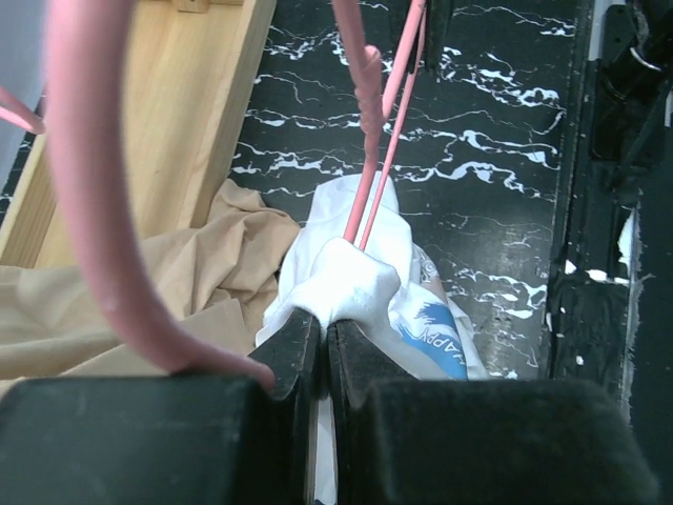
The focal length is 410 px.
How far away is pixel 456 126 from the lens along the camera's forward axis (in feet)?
1.585

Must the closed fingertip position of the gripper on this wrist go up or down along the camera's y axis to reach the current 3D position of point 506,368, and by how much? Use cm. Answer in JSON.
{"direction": "down", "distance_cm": 9.6}

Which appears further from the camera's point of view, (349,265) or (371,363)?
(349,265)

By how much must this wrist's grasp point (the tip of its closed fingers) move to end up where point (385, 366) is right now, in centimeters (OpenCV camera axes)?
(1.3, 0.4, -6.5)

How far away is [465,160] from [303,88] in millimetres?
222

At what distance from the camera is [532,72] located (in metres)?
0.486

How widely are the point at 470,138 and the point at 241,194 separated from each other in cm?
27.4

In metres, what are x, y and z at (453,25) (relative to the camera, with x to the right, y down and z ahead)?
(0.158, -0.290, 0.516)

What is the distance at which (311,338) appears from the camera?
10.3 centimetres

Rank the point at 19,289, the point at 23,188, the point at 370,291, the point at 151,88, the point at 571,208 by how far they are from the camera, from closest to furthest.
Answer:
the point at 370,291, the point at 19,289, the point at 571,208, the point at 23,188, the point at 151,88

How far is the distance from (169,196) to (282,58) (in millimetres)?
233

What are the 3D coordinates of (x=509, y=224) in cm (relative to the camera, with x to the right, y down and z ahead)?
(19.7, -3.3, 44.7)

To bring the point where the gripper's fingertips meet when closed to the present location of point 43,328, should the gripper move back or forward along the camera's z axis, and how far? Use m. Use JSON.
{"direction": "forward", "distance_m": 0.172}

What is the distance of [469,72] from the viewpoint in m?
0.498

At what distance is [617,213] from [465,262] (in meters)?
0.169

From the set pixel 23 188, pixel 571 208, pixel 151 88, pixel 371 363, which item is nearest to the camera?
pixel 371 363

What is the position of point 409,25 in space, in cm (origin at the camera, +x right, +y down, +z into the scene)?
(2.7, -7.6, 13.6)

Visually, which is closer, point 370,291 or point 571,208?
point 370,291

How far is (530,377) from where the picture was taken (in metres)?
0.409

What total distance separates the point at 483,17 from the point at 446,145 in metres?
0.184

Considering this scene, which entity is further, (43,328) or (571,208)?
(571,208)

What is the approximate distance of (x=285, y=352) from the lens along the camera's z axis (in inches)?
3.62

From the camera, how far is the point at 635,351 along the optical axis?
1.307ft

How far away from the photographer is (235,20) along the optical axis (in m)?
0.562

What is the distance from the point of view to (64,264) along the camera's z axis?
510 mm

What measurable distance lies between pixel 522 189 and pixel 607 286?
0.432ft

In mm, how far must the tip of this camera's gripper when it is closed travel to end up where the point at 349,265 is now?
33
